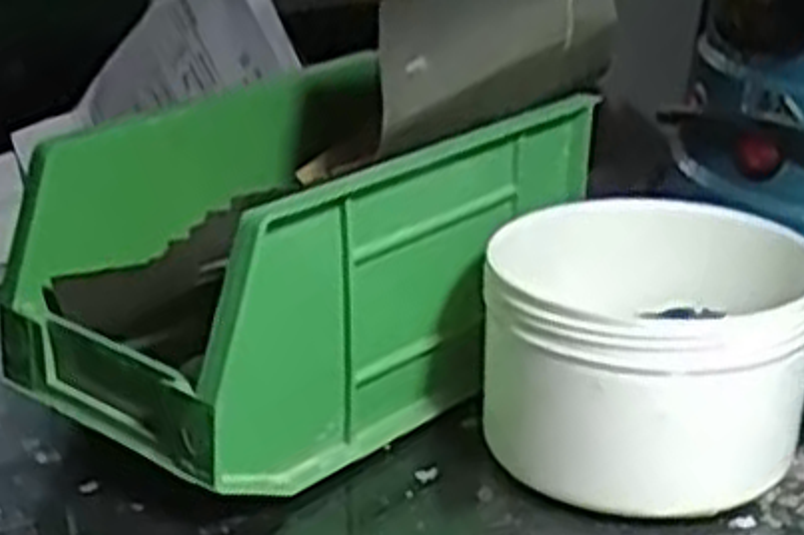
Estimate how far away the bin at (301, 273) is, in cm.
41.7
